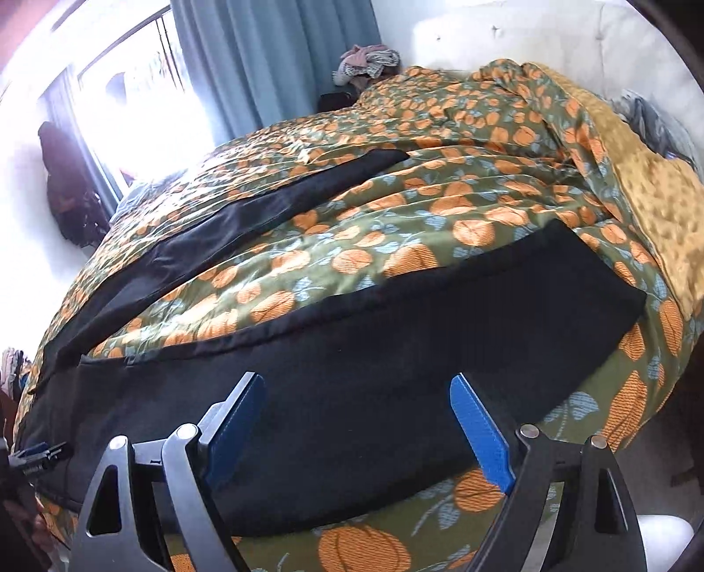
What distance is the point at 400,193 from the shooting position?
0.336 m

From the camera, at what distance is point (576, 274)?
0.540 feet

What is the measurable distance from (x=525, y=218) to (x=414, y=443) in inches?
9.47

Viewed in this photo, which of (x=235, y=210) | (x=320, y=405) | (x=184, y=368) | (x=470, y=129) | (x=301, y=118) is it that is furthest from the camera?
(x=301, y=118)

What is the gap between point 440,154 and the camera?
1.328 ft

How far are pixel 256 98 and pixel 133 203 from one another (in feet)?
4.465

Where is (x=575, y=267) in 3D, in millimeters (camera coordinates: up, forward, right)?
(30, 169, 180)

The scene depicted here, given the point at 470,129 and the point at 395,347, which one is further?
the point at 470,129

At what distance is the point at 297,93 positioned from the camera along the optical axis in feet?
5.316

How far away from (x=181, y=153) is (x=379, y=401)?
9.933 ft

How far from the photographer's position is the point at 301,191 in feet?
1.365

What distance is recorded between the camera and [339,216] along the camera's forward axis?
1.149 ft

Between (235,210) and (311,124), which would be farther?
(311,124)

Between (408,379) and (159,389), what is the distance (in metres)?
0.210

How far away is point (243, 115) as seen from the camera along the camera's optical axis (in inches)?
67.21

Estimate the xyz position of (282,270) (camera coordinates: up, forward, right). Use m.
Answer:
(0.034, 0.270, -0.076)

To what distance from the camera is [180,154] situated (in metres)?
2.019
